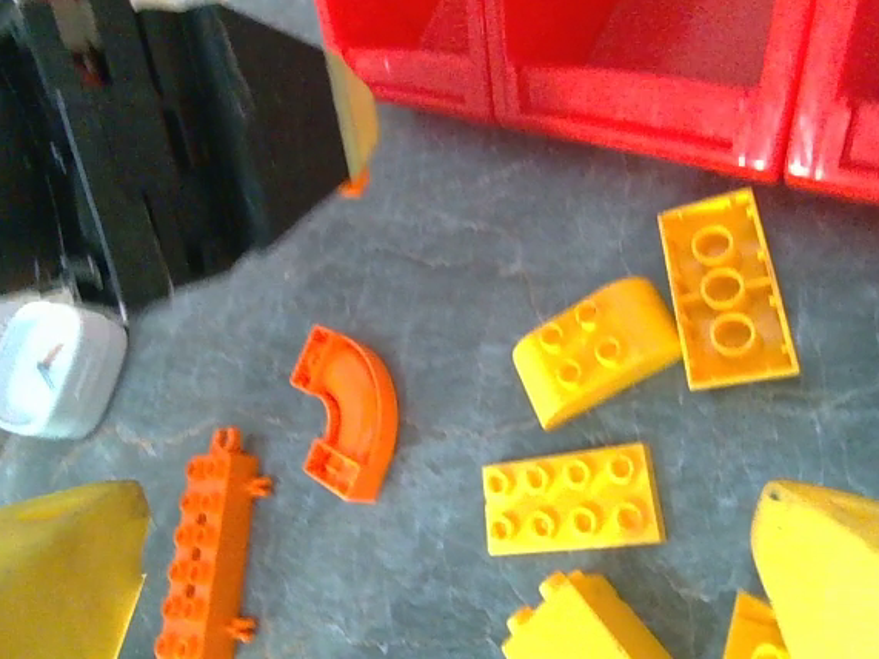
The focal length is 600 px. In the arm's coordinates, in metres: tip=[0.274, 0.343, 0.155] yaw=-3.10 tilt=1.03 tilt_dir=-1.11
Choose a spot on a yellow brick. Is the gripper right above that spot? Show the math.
Yellow brick: pixel (616, 336)
Spot straight below the gripper: (687, 542)
Gap right in the picture ≈ -0.008 m
Gap up in the picture ≈ 0.067 m
Picture right, in the arm's axes = (cos(yaw), sin(yaw)) = (cos(-3.10), sin(-3.10)) = (-0.999, -0.042)
Picture up, in the arm's axes = (-sin(yaw), cos(yaw)) = (0.042, -0.999)
Move = gap right × picture right + gap up × picture up = -0.008 × (-0.999, -0.042) + 0.067 × (0.042, -0.999) = (0.011, -0.067) m
New position = tip + move = (0.274, 0.343) + (0.011, -0.067) = (0.285, 0.276) m
Length of the move = √(0.011² + (-0.067)²) = 0.068 m
Lined up (within 0.02 m)? 0.068 ≥ 0.02, so no
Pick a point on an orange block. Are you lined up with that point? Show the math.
Orange block: pixel (336, 370)
Spot straight below the gripper: (687, 542)
Gap right in the picture ≈ -0.149 m
Gap up in the picture ≈ 0.080 m
Picture right, in the arm's axes = (cos(yaw), sin(yaw)) = (cos(-3.10), sin(-3.10)) = (-0.999, -0.042)
Picture up, in the arm's axes = (-sin(yaw), cos(yaw)) = (0.042, -0.999)
Move = gap right × picture right + gap up × picture up = -0.149 × (-0.999, -0.042) + 0.080 × (0.042, -0.999) = (0.152, -0.074) m
New position = tip + move = (0.274, 0.343) + (0.152, -0.074) = (0.426, 0.269) m
Length of the move = √(0.152² + (-0.074)²) = 0.169 m
Lined up (within 0.02 m)? 0.169 ≥ 0.02, so no
